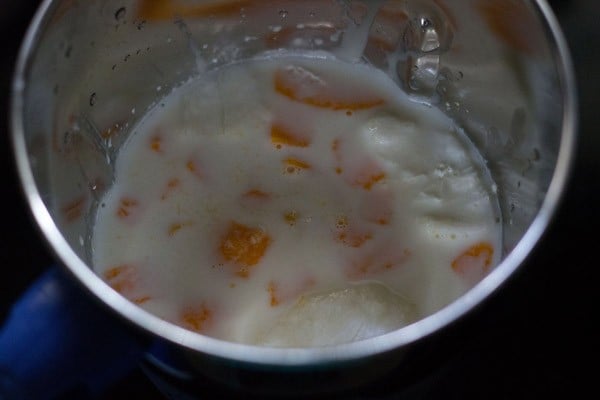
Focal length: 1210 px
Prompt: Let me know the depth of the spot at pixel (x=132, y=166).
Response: 28.7 centimetres.

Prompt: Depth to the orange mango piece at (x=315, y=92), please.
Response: 29.9 centimetres.

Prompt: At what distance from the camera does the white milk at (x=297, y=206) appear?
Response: 27.7 centimetres.

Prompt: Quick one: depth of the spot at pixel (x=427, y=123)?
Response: 29.4 centimetres.

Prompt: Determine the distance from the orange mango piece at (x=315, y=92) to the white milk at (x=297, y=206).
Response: 3.6 centimetres.

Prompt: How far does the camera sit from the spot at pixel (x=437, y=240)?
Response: 27.2 centimetres.

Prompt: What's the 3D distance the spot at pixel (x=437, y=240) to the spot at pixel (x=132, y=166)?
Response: 7.4 centimetres.

